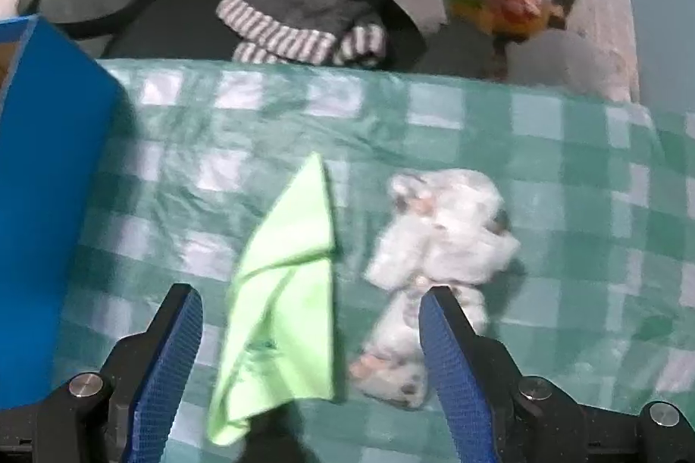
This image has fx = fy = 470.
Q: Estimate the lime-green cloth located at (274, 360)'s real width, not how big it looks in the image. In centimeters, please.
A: 6.5cm.
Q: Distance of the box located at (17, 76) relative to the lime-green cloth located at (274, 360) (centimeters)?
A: 24.1cm.
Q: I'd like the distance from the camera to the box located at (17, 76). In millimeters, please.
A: 252mm.
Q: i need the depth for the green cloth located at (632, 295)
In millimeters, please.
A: 238mm.
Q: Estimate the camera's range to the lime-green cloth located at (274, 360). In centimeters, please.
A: 26.9cm.
